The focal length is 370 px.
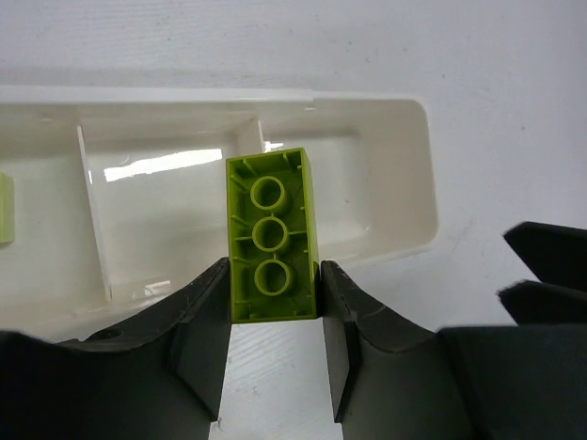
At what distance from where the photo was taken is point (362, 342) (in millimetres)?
68

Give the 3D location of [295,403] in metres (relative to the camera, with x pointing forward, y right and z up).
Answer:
(0.255, 0.002, -0.129)

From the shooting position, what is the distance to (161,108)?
0.164 m

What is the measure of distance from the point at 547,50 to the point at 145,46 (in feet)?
1.375

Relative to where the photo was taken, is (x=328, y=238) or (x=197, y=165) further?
(x=328, y=238)

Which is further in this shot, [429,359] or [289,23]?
[289,23]

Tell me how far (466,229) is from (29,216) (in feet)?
1.078

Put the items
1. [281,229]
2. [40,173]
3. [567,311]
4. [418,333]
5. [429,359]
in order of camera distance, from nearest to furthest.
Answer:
[429,359]
[418,333]
[567,311]
[281,229]
[40,173]

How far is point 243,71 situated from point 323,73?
0.201 ft

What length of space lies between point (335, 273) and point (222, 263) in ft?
0.139

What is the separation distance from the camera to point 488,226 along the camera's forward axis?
1.152 feet

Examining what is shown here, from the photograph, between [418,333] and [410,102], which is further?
[410,102]

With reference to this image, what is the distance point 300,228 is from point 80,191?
0.126m

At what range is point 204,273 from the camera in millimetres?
125

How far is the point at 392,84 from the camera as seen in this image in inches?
11.65

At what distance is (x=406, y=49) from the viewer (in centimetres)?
30.3

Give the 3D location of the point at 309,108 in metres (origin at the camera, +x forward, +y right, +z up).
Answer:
(0.204, 0.009, 0.062)

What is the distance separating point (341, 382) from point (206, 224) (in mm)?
155

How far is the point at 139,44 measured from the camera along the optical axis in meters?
0.210

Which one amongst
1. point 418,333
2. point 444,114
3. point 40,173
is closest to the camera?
point 418,333

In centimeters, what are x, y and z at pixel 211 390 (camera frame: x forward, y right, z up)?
(9.4, -2.1, -4.4)

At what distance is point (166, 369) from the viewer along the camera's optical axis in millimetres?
63

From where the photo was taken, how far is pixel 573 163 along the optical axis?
0.425 metres
